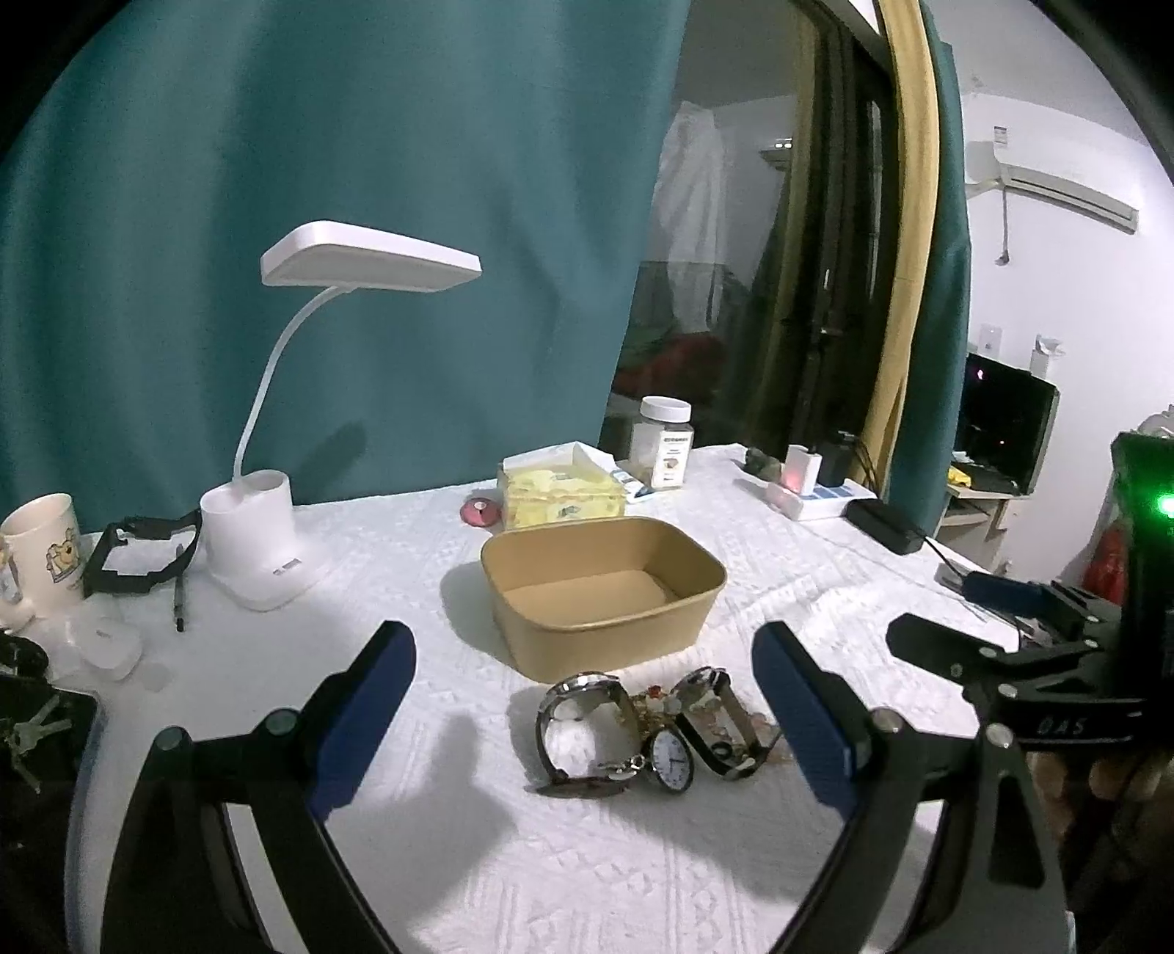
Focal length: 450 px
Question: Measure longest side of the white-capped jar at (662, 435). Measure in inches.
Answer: I'd guess 4.6 in.

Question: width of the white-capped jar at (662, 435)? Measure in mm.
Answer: Best guess: 77 mm.

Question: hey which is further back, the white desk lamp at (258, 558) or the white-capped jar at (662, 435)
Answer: The white-capped jar is further.

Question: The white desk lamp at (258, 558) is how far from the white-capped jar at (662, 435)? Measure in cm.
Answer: Approximately 46.2 cm.

